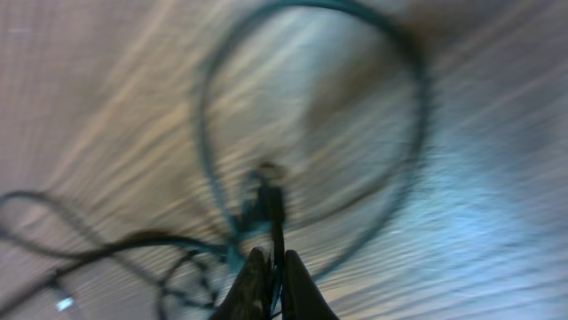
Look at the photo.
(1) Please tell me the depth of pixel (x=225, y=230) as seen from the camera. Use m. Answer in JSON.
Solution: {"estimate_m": 0.17}
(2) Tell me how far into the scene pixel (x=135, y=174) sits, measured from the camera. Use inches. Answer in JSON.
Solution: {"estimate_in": 7}
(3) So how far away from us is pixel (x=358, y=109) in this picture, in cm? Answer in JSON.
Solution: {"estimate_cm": 11}
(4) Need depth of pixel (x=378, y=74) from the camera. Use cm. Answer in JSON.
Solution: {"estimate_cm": 10}
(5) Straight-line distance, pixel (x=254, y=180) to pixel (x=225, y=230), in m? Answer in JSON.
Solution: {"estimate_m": 0.04}
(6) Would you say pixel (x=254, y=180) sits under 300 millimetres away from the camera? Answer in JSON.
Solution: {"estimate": true}
